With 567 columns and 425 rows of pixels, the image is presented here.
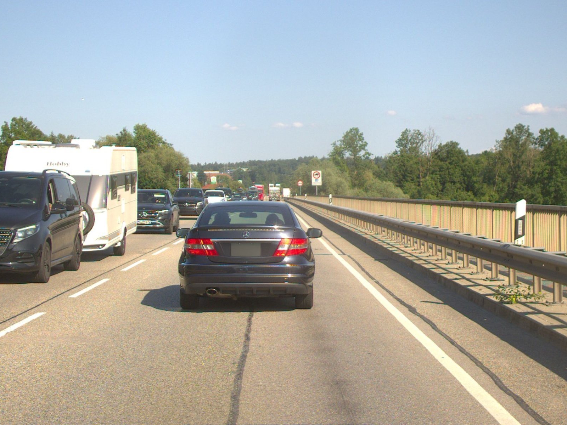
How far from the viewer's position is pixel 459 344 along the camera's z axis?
451 inches

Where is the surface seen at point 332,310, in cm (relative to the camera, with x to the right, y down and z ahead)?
(60, 118, 1469)

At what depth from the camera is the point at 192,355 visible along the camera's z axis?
11.0 metres

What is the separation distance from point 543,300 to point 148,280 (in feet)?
24.2

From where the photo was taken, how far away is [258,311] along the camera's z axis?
14689 mm

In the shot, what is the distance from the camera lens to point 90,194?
26.1 m

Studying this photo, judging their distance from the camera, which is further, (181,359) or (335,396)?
(181,359)

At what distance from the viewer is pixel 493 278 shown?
1738cm

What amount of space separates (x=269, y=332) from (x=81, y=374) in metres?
3.23

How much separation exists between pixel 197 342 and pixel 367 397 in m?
3.43

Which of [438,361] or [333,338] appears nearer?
[438,361]

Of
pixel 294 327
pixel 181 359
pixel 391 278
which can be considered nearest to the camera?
pixel 181 359

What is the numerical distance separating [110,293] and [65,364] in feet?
23.1

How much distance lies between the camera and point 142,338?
12.1 meters

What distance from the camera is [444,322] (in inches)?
521

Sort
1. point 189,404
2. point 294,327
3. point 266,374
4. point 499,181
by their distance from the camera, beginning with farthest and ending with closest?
point 499,181 → point 294,327 → point 266,374 → point 189,404

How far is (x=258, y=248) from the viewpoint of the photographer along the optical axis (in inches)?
558

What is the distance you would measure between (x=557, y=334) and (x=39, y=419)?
18.7 ft

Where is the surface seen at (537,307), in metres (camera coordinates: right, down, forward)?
(2.81, 1.04, 13.46)

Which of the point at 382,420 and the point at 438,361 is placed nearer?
the point at 382,420

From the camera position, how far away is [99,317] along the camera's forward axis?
45.8 feet

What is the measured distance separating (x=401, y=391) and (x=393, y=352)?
209 cm

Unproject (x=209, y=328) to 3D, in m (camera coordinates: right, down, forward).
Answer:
(-0.78, 1.23, 12.96)
